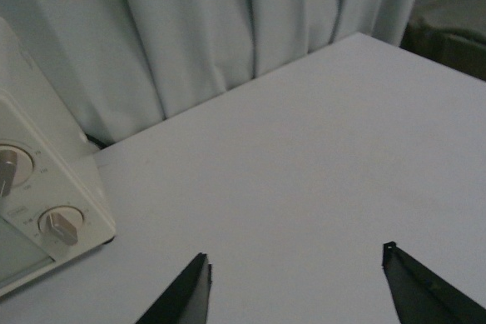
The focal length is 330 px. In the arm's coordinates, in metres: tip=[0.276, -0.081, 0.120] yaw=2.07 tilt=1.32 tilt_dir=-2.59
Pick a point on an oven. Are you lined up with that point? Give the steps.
Oven: at (39, 205)
Spot straight below the gripper: below the picture
Offset right in the picture ≈ -0.210 m
Offset up in the picture ≈ 0.127 m
Picture right, in the arm's axes = (cos(yaw), sin(yaw)) = (cos(2.07), sin(2.07)) = (-0.479, 0.878)
Picture up, in the arm's axes = (-sin(yaw), cos(yaw)) = (-0.878, -0.479)
Move = offset right × picture right + offset up × picture up = -0.210 × (-0.479, 0.878) + 0.127 × (-0.878, -0.479) = (-0.011, -0.245) m
New position = tip + move = (0.276, -0.081) + (-0.011, -0.245) = (0.265, -0.326) m
Length of the move = √((-0.011)² + (-0.245)²) = 0.245 m
Lined up (within 0.02 m)? 0.245 ≥ 0.02, so no
